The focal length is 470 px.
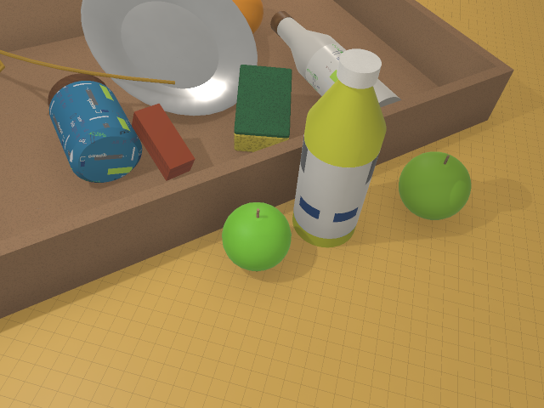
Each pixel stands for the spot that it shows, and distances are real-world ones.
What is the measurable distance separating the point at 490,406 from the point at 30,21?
26.41 inches

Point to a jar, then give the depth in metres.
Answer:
(93, 128), 0.439 metres

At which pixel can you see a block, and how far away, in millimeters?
(162, 141), 454 millimeters

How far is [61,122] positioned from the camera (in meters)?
0.460

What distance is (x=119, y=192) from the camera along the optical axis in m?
0.482

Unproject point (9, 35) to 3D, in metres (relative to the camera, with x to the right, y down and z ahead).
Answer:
(-0.338, -0.217, 0.610)

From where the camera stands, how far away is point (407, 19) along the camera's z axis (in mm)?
636

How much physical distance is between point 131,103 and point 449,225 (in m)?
0.392

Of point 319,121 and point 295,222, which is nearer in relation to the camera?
point 319,121

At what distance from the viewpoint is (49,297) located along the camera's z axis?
40.6 cm

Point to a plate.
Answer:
(172, 49)

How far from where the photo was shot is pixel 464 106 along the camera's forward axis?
53.8cm

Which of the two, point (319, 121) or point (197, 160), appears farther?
point (197, 160)

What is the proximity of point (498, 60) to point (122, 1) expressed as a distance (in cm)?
44.8

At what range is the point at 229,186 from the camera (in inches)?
16.62

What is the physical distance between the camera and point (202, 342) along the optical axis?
0.389 m

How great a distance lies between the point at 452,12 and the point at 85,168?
636 mm

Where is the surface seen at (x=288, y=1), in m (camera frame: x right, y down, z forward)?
(0.027, -0.326, 0.753)

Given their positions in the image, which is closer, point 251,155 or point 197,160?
point 251,155

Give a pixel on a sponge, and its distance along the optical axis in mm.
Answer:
(262,107), 506 mm

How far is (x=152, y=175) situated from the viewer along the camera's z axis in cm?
49.9
